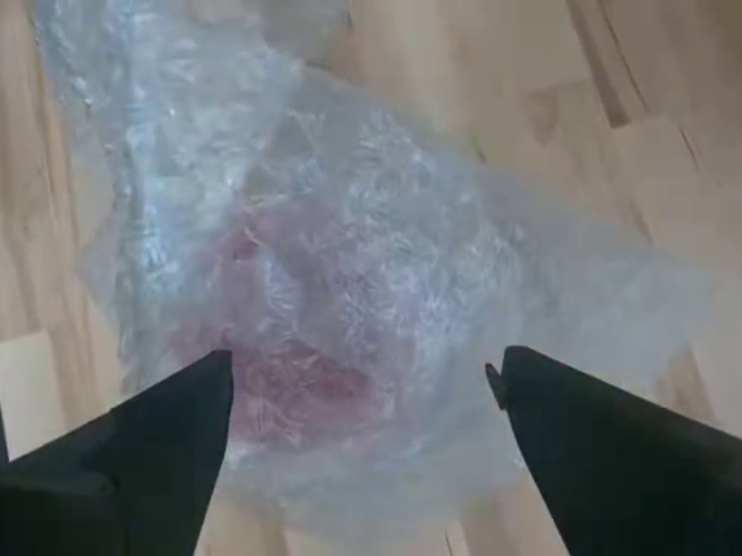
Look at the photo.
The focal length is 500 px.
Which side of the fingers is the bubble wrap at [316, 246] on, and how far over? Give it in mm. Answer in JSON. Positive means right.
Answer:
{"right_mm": -13}
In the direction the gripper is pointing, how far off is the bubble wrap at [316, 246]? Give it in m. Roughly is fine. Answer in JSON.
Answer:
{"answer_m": 0.15}
